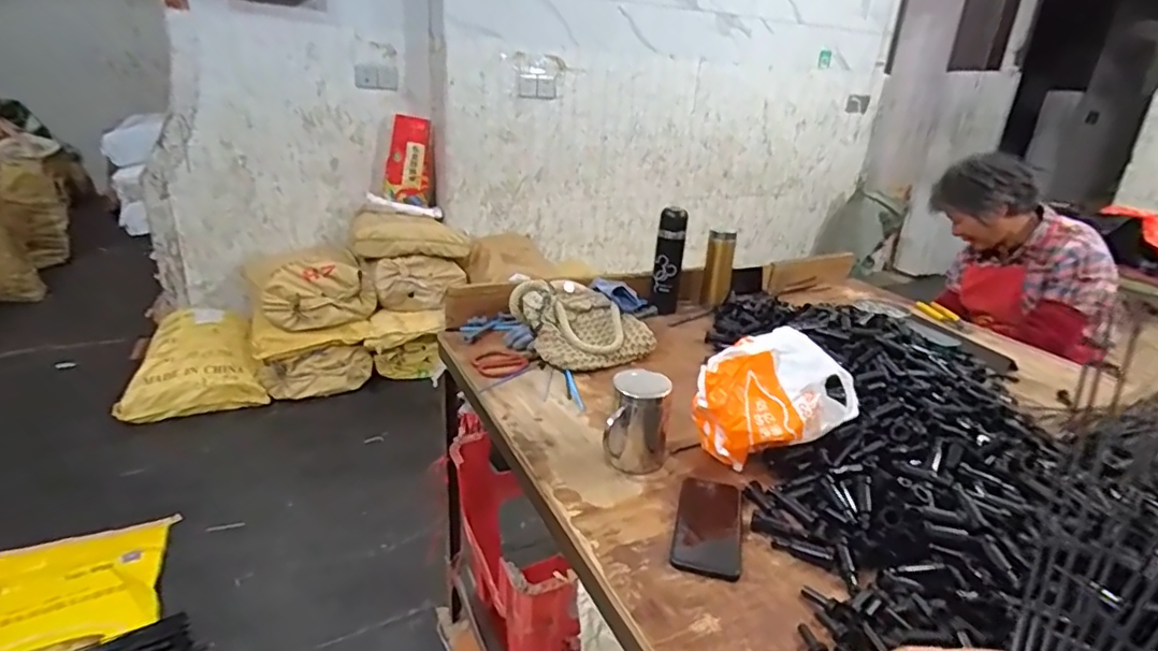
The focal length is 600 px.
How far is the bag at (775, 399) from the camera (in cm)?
81.0
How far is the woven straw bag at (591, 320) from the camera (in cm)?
114.0
